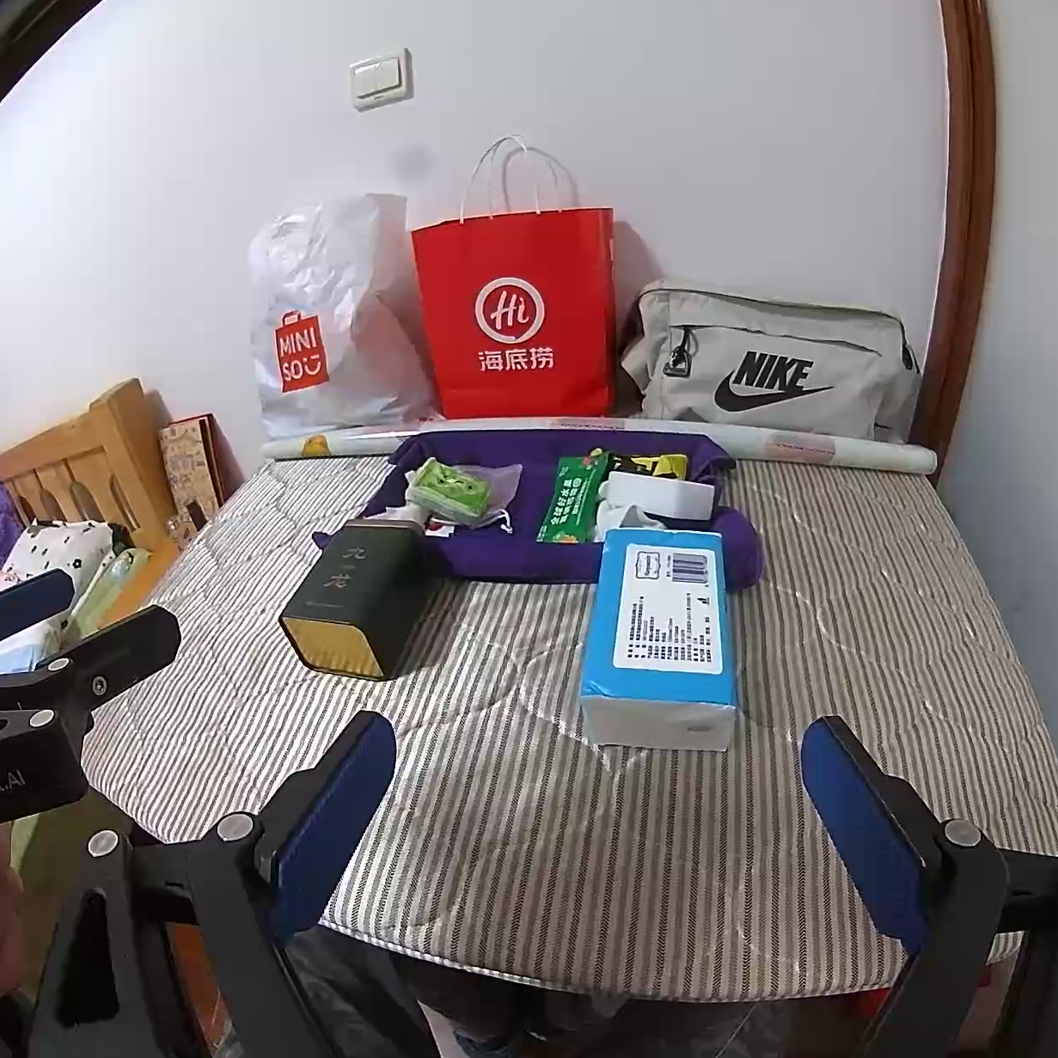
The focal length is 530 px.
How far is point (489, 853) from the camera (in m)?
0.276
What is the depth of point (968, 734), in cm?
31.3
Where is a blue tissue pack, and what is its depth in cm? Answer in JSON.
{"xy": [657, 683], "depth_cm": 29.4}
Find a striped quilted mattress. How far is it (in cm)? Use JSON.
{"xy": [519, 850], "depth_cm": 27.8}
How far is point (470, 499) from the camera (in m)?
0.483
